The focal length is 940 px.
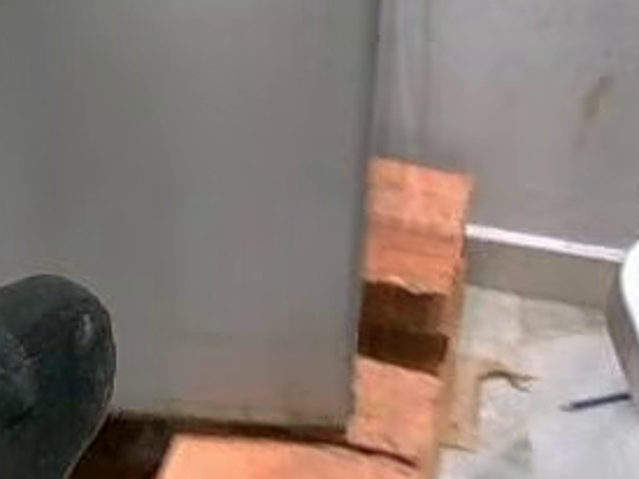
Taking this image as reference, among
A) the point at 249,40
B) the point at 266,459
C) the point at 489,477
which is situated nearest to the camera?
the point at 249,40

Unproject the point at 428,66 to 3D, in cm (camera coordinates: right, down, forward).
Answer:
(11.3, -18.0, 98.9)

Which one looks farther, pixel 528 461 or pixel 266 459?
pixel 528 461

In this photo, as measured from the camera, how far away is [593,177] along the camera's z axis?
1032mm

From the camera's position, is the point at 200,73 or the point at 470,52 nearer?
the point at 200,73

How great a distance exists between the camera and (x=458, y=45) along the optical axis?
967 mm

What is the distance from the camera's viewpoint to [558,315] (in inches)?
43.80

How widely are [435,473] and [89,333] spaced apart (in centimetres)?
90.0

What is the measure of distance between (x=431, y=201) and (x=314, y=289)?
0.363 meters

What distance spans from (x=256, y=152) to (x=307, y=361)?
0.198 meters

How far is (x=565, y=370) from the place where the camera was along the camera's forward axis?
41.41 inches

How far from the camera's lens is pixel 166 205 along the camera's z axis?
0.597 m

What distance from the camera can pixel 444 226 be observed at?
953 millimetres

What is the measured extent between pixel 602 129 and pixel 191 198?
0.557 m

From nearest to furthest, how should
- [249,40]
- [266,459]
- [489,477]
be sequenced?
[249,40] → [266,459] → [489,477]

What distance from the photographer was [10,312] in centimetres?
8.5

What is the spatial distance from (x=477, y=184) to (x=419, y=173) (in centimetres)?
9.4

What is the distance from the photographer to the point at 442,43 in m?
0.970

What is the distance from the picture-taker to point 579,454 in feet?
3.187

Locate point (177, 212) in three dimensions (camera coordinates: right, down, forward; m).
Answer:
(-0.092, -0.017, 0.601)

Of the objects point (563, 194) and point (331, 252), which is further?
point (563, 194)

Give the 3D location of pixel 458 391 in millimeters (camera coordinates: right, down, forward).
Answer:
(153, 169, 1030)

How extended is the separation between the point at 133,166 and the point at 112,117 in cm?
3.6
